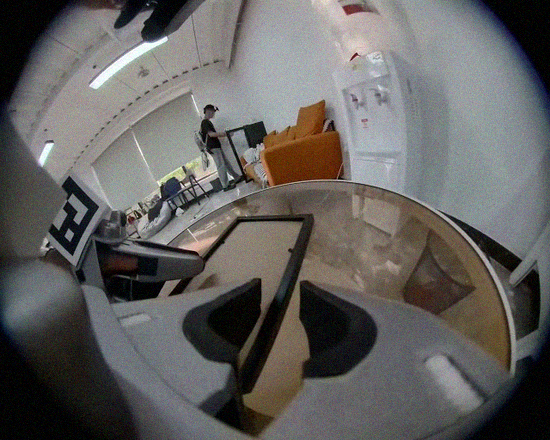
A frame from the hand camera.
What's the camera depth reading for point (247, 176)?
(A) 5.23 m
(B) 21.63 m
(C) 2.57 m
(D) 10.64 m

C

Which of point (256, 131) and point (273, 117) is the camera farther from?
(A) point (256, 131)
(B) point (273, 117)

A

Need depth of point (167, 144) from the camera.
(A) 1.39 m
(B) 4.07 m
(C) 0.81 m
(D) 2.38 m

D

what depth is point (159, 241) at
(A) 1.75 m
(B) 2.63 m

A

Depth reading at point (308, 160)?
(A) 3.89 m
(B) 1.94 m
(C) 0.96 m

C

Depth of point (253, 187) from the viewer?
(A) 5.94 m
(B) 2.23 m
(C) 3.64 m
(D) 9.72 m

B

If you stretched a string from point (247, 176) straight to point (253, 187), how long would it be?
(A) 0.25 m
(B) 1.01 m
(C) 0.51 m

C

